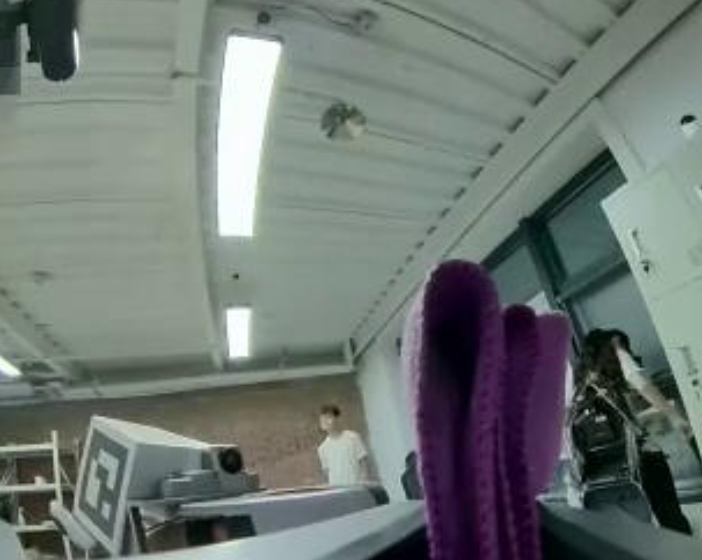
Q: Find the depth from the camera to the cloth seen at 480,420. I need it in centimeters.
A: 6.9 cm
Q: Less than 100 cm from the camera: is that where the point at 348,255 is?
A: no
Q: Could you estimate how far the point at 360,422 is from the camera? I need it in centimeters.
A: 514.2 cm
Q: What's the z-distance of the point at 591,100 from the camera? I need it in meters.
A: 1.588 m
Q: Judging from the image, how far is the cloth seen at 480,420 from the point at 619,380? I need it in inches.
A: 64.9 in
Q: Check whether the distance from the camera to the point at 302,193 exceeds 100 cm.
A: yes
